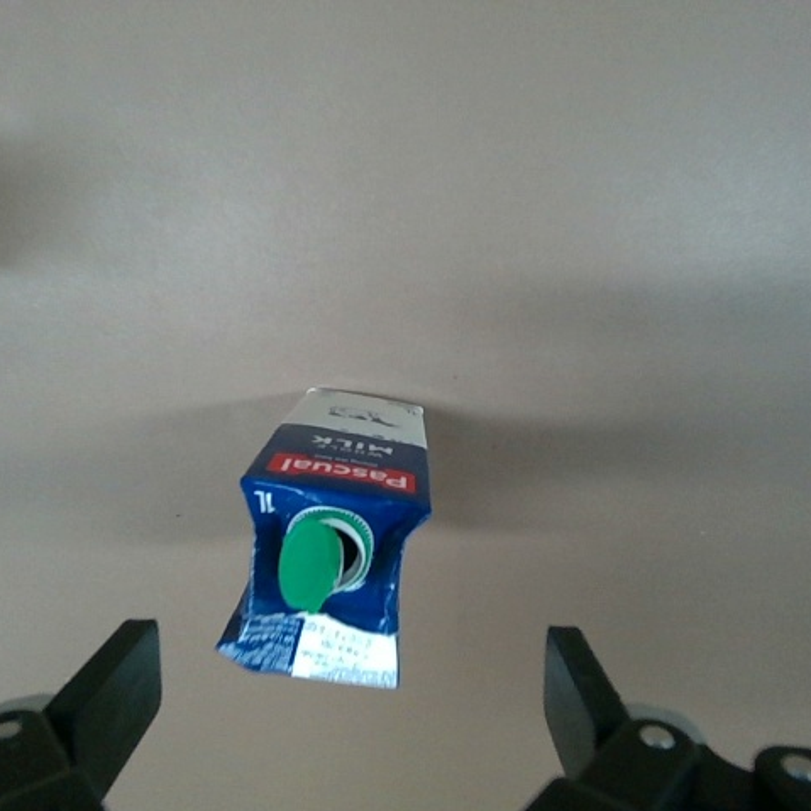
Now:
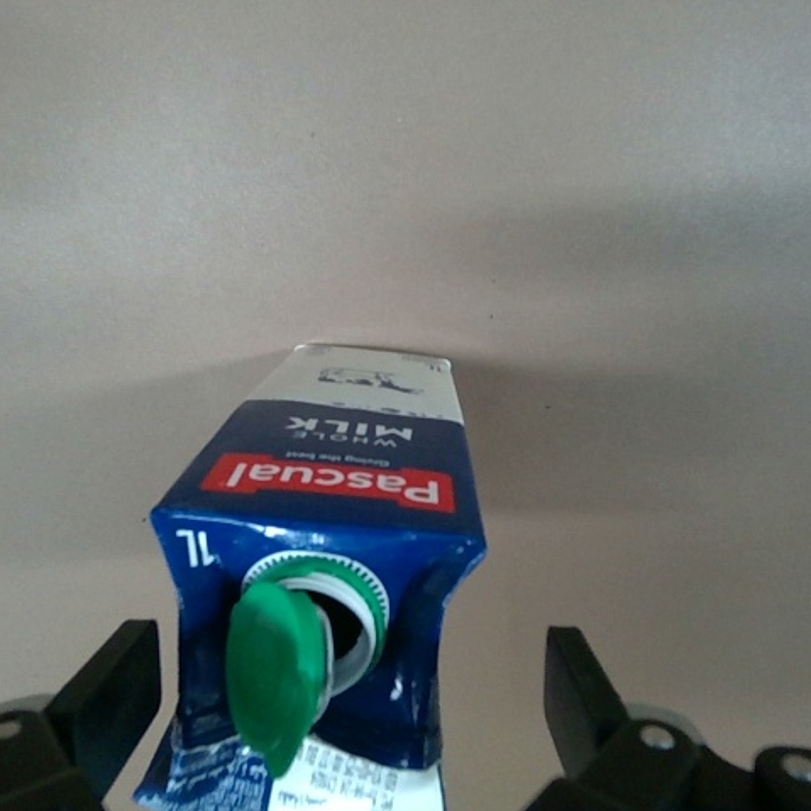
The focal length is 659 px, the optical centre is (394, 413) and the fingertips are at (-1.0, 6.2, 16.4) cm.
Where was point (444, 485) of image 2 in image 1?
[410, 479]
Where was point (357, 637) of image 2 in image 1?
[356, 557]
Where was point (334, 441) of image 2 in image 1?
[343, 451]
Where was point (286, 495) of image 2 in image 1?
[316, 477]
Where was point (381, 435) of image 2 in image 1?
[372, 450]
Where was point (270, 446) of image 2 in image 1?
[304, 450]
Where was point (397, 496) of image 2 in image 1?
[381, 483]
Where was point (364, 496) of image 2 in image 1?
[362, 481]
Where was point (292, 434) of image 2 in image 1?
[316, 445]
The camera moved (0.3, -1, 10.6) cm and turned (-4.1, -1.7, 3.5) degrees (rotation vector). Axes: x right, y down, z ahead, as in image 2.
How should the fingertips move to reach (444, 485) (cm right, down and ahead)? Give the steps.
Same point in image 1: (410, 479)
Lens distortion: small
Corrected for the turn = (410, 479) rotated by (4.1, 1.7, -3.5) degrees = (432, 430)
Shift in y = 430 − 485 = -55 px
Pixels from centre = 430 − 413 = 17 px
Depth = (focal length × move down − pixels from centre × move ahead) ÷ shift = (659 × (-1) − 17 × 10.6) ÷ (-55) = (-659 − 180.2) ÷ (-55) = -839.2 ÷ (-55) = 15.3 cm
Right of the camera = (x − centre x) × depth ÷ focal length = (444 − 394) × 15.3 ÷ 659 = 1.2 cm
Down from the camera = (y − centre y) × depth ÷ focal length = (485 − 413) × 15.3 ÷ 659 = 1.7 cm
Offset = (right, down, depth) − fingertips = (1.2, 1.7, 15.3) − (-1.0, 6.2, 16.4) = (2.2, -4.5, -1.1) cm
Would the fingertips close on that exact spot? no
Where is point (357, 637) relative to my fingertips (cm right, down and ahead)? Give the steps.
Same point in image 1: (356, 557)
Lens distortion: small
Corrected for the turn = (356, 557) rotated by (4.1, 1.7, -3.5) degrees = (383, 510)
Shift in y = 510 − 637 = -127 px
Pixels from centre = 510 − 413 = 97 px
Depth = (focal length × move down − pixels from centre × move ahead) ÷ shift = (659 × (-1) − 97 × 10.6) ÷ (-127) = (-659 − 1028.2) ÷ (-127) = -1687.2 ÷ (-127) = 13.3 cm
Right of the camera = (x − centre x) × depth ÷ focal length = (357 − 394) × 13.3 ÷ 659 = -0.7 cm
Down from the camera = (y − centre y) × depth ÷ focal length = (637 − 413) × 13.3 ÷ 659 = 4.5 cm
Offset = (right, down, depth) − fingertips = (-0.7, 4.5, 13.3) − (-1.0, 6.2, 16.4) = (0.3, -1.7, -3.1) cm
Would the fingertips close on that exact spot? no
